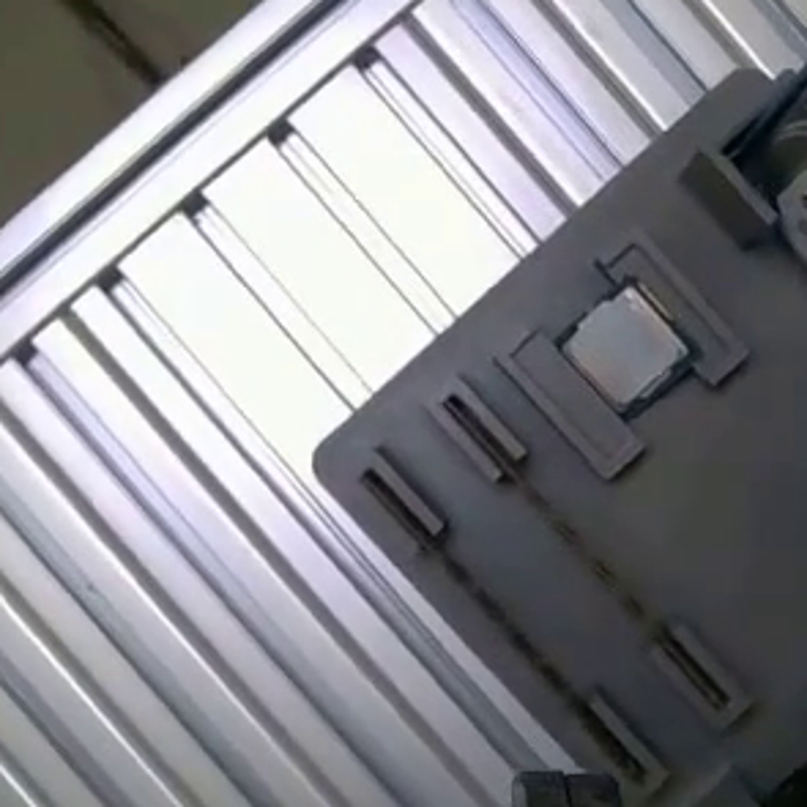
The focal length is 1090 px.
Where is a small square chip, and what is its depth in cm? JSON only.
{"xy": [630, 354], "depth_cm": 36.1}
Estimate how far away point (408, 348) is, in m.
0.375
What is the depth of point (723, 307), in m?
0.368
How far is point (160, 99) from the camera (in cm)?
37.3
